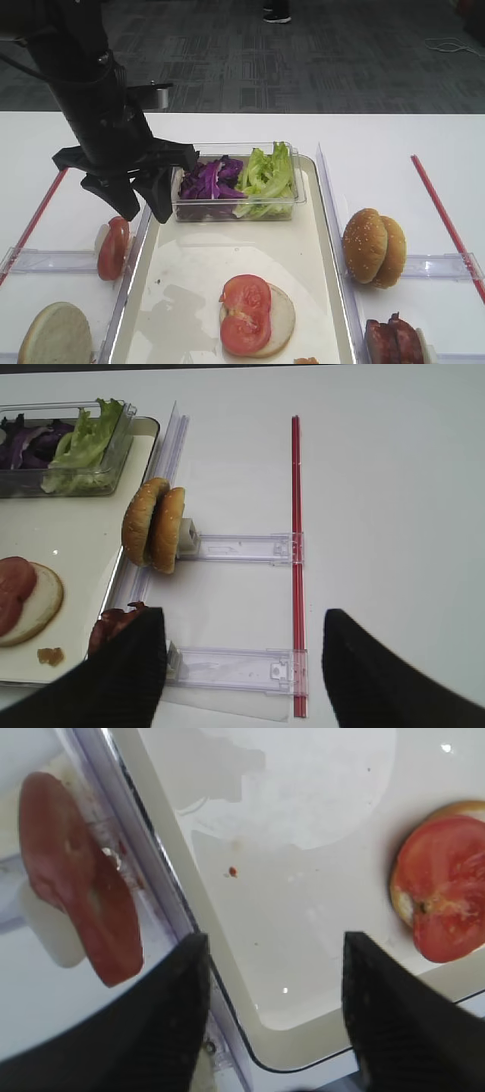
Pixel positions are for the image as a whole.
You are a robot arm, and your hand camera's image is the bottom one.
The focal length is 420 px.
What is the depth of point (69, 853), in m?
0.154
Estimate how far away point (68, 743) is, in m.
0.185
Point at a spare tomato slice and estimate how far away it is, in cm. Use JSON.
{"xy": [80, 899], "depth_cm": 15.2}
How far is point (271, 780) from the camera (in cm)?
21.1
